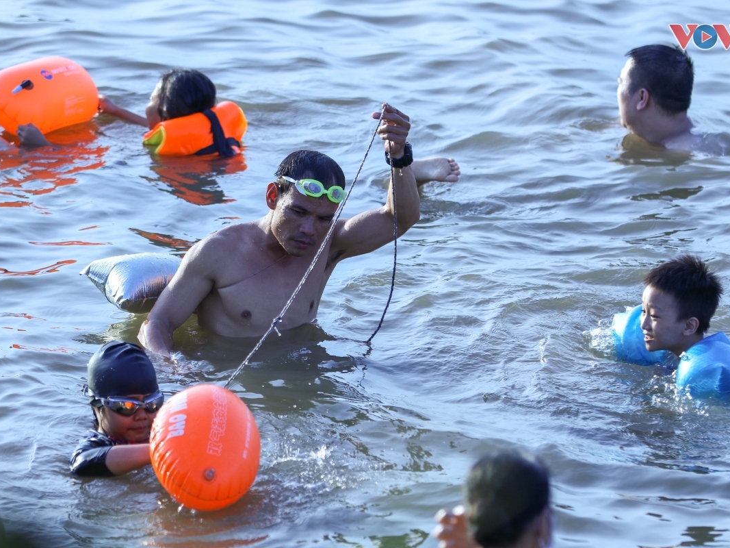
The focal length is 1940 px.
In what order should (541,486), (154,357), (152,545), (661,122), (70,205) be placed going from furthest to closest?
(661,122)
(70,205)
(154,357)
(152,545)
(541,486)

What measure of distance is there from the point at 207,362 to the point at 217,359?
8cm

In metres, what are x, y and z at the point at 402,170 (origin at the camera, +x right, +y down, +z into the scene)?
(0.21, -0.57, 10.66)

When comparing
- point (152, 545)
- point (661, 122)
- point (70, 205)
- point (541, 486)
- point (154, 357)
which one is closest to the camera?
point (541, 486)

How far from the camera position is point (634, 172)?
60.2ft

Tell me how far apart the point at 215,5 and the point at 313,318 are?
712 inches

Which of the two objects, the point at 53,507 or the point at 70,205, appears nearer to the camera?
the point at 53,507

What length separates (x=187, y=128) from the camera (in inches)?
709

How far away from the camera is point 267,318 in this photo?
1118 cm

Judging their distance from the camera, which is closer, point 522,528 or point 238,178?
point 522,528

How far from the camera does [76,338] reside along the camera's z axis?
11788 mm

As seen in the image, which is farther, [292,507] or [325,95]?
[325,95]

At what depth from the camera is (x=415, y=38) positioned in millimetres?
27151

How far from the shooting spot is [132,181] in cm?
1728

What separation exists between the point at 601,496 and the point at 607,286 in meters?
5.63

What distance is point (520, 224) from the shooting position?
16396mm

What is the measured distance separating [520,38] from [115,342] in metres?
18.6

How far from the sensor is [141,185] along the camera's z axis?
56.4 feet

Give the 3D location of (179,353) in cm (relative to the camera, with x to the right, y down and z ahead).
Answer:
(-106, 45, 1115)

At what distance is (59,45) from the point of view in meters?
24.9

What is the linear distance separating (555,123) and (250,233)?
34.8ft

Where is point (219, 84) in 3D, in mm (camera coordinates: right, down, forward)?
(-1722, -2235, 22952)

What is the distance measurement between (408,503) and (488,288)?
568cm
